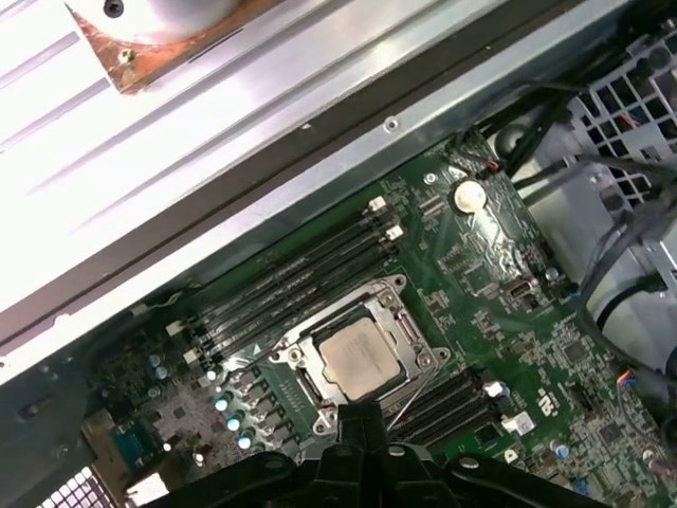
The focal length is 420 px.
cpu pixel	360,358
